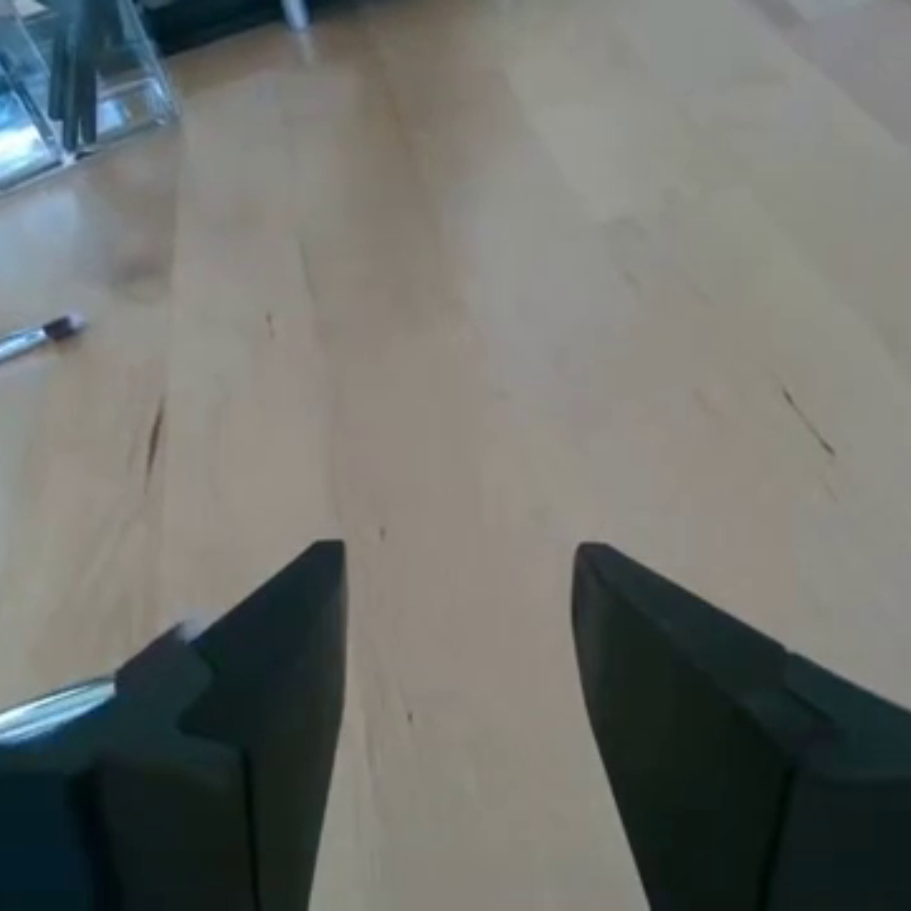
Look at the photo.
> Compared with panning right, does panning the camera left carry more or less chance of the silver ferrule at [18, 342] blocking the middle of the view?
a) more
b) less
a) more
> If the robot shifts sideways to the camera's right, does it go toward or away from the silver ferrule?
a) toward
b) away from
b) away from
